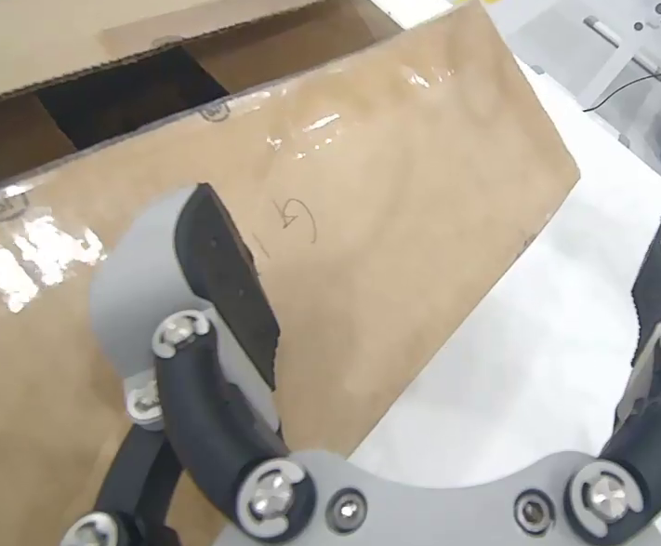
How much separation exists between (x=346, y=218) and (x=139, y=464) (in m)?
0.113

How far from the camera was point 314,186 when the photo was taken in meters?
0.178

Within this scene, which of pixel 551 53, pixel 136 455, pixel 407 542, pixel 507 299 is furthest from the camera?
pixel 551 53

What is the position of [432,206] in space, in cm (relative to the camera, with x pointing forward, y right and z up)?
(19.4, 4.5, 2.9)

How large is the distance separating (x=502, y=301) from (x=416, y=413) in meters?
0.124

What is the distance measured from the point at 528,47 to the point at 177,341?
79.02 inches

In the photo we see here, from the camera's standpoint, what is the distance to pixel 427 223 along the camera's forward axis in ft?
0.626

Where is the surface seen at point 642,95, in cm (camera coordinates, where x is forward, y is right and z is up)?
(163.6, 136.8, 77.4)

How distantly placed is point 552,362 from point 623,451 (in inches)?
13.27

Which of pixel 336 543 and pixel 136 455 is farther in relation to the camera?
pixel 136 455

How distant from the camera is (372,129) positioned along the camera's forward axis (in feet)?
0.632

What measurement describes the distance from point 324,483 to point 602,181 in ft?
1.736

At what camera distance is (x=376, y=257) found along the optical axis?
0.180 m

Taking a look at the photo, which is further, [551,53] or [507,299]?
[551,53]

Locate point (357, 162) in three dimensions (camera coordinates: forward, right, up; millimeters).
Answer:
(187, 11, 46)

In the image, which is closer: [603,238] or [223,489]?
[223,489]

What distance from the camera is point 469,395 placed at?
0.342 metres

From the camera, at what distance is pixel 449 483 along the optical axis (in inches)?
12.43

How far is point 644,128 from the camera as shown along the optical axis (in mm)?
1535

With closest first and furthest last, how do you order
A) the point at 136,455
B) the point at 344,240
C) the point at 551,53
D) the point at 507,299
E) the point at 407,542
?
the point at 407,542 < the point at 136,455 < the point at 344,240 < the point at 507,299 < the point at 551,53

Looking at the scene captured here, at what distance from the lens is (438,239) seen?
0.191 m

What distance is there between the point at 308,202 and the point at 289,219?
0.011 m

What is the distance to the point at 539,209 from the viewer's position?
21.3 centimetres
